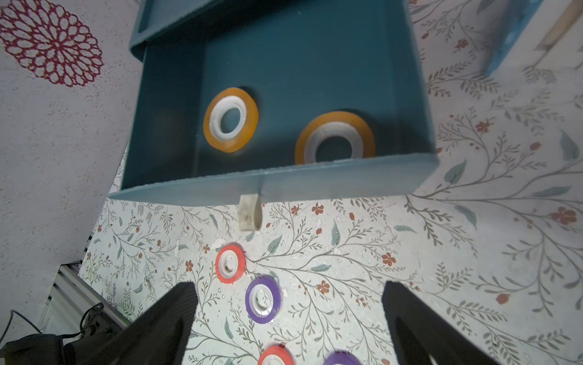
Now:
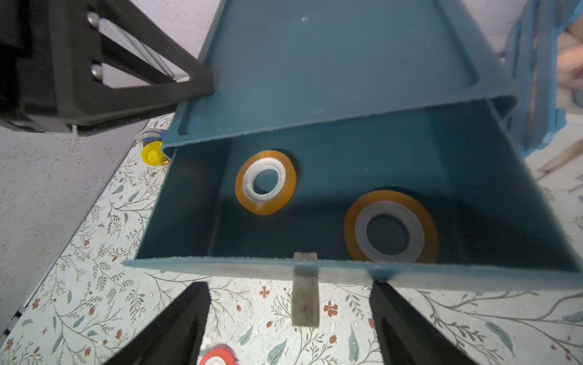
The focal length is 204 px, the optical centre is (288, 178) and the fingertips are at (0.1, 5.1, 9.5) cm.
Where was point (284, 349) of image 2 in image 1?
[280, 241]
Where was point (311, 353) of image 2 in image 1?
[301, 242]
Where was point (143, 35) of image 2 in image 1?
out of view
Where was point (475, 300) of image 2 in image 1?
[448, 188]
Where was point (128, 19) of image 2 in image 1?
out of view
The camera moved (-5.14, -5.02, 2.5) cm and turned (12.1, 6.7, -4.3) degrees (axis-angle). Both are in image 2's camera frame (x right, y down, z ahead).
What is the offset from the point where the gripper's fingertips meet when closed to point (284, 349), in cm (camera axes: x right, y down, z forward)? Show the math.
Match in image 1: (280, 241)
Lens distortion: small, but non-square pixels can throw off triangulation
Estimated depth ≈ 25.7 cm
Right of the camera ≈ -0.5 cm
Down from the camera ≈ 20.1 cm
From the fingertips = (right, down, depth) - fingertips = (-0.5, 20.1, 25.7) - (0.1, 5.1, 9.5) = (-0.6, 15.0, 16.2) cm
Between the fingers? no
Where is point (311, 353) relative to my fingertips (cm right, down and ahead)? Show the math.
Match in image 1: (301, 242)
Lens distortion: small, but non-square pixels can throw off triangulation
Estimated depth ≈ 24.7 cm
Right of the camera ≈ 2.8 cm
Down from the camera ≈ 19.7 cm
From the fingertips = (right, down, depth) - fingertips = (2.8, 19.7, 24.7) - (0.1, 5.1, 9.5) = (2.7, 14.6, 15.2) cm
Between the fingers? no
